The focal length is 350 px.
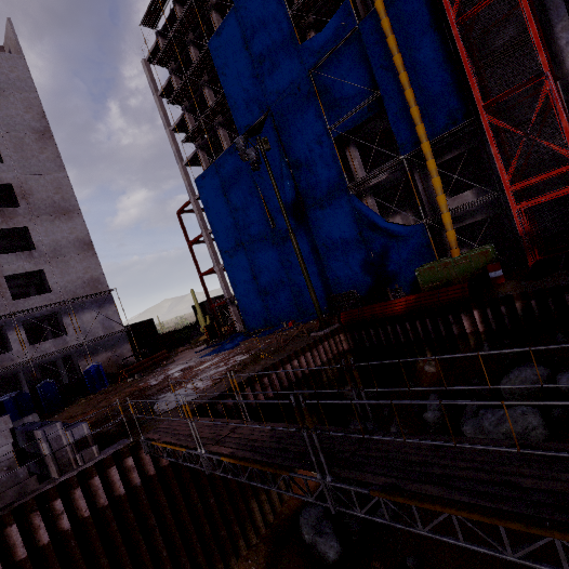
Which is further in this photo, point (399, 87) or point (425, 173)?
point (425, 173)

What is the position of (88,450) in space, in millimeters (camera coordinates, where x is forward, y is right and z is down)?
(10580, -6024, 5125)

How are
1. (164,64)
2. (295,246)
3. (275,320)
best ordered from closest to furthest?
(295,246) < (275,320) < (164,64)

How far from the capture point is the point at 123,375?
28901mm

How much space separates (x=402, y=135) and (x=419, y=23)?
17.4 feet

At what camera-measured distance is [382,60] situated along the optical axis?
65.7 ft

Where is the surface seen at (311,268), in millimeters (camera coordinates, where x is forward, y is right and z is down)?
(27156, 2140, -1202)

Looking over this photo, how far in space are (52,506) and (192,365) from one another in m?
16.0

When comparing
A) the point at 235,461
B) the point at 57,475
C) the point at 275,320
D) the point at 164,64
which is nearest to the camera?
the point at 235,461

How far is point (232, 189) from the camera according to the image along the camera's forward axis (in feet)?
103

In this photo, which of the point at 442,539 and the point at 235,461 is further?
the point at 235,461

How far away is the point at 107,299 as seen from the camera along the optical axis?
3410 centimetres

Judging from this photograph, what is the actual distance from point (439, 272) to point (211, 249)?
2664cm

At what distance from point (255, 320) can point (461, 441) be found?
28910 mm

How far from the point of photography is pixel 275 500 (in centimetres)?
1386

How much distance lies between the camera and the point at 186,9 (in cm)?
3028

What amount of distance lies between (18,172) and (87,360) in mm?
18014

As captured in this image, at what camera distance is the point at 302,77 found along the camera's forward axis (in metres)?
23.8

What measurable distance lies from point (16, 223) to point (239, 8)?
25.4 m

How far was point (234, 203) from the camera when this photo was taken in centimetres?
3156

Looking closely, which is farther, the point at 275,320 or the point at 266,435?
the point at 275,320

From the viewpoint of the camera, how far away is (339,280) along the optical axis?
2558 centimetres

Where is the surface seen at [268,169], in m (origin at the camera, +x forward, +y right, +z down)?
(19.57, -0.83, -6.40)
